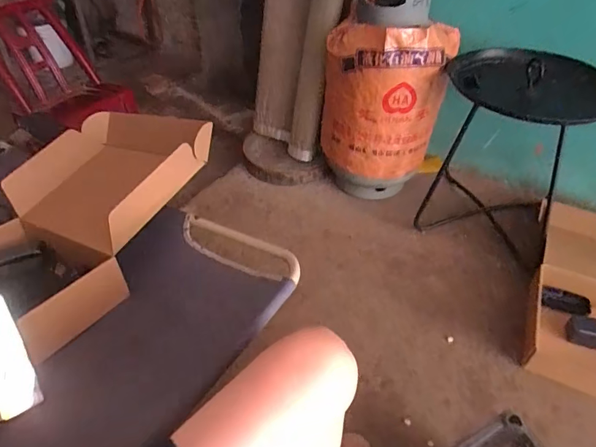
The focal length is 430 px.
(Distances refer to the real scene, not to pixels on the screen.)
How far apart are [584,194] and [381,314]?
810 mm

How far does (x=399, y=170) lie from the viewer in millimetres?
1253

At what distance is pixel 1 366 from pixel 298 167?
99.7 cm

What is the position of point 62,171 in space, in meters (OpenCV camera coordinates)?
(-0.595, -0.131, 1.077)

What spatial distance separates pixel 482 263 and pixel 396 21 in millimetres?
673

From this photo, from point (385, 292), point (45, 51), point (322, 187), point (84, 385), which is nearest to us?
point (84, 385)

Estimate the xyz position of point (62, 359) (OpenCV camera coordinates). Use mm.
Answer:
(-366, 211, 683)

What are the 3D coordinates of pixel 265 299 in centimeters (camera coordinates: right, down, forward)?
(-4.6, 10.9, 63.0)

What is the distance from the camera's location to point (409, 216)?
1.26 m

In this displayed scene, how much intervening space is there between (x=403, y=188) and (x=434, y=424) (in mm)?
674

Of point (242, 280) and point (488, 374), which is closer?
point (242, 280)

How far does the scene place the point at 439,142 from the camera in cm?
135.3

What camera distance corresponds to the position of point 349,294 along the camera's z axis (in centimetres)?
111.6

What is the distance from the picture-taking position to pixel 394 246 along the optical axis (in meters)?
1.21

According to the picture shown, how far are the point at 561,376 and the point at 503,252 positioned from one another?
1.147ft

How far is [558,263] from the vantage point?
3.583ft

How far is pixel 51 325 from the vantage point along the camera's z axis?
687mm

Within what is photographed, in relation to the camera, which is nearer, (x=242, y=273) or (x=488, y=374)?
(x=242, y=273)

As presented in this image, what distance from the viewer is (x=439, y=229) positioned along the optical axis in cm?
124.2

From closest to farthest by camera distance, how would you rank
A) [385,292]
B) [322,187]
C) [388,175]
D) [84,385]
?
1. [84,385]
2. [385,292]
3. [388,175]
4. [322,187]

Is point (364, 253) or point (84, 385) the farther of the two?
point (364, 253)

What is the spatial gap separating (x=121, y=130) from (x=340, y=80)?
58.9cm

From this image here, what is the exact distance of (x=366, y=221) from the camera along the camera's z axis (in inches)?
50.39
